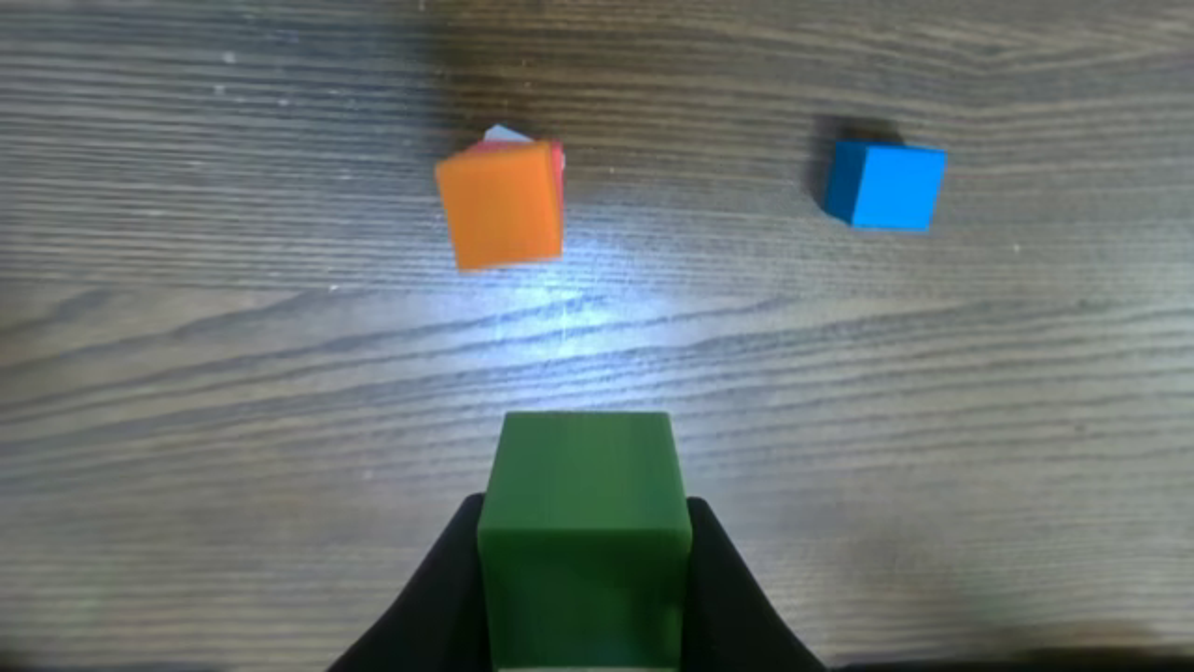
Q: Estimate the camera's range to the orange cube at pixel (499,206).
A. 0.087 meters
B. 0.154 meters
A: B
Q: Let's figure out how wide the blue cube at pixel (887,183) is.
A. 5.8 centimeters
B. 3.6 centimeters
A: B
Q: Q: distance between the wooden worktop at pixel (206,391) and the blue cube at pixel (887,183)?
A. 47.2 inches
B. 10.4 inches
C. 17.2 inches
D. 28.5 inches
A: B
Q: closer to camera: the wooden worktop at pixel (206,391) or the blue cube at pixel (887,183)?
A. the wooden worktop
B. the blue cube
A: B
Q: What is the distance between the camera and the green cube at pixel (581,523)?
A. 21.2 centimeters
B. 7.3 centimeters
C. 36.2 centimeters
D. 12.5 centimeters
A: B
